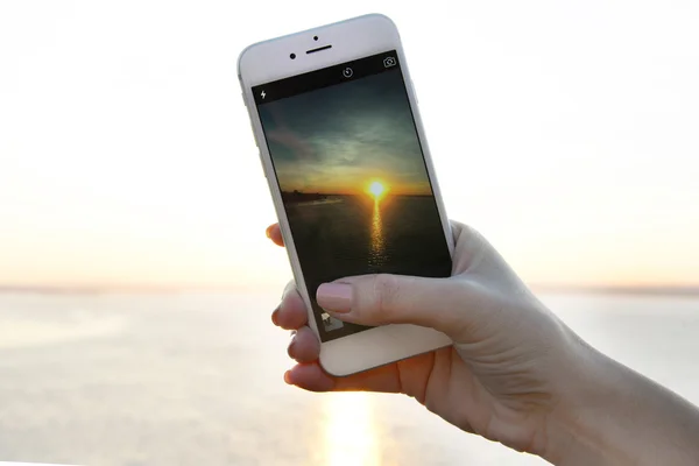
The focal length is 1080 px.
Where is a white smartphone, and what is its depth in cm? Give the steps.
Pixel: (350, 175)
Edges: (318, 28), (385, 364)
Size in pixels = √((385 - 318)² + (364 - 28)²) = 343 px
Actual size ≈ 13.4 cm
Depth = focal length · actual size / size in pixels = 1080 · 13.4 / 343 = 42.2 cm
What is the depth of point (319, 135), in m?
0.42
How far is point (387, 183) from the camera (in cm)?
42.4
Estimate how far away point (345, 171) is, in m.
0.42
